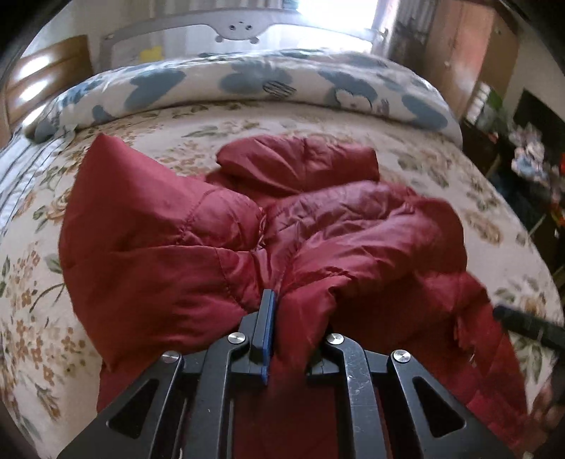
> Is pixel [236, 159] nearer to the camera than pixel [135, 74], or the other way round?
Pixel [236, 159]
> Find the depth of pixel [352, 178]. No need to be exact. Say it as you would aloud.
Three hundred forty-three millimetres
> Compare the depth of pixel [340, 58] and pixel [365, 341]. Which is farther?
Pixel [340, 58]
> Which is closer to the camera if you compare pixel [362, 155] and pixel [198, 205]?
Pixel [198, 205]
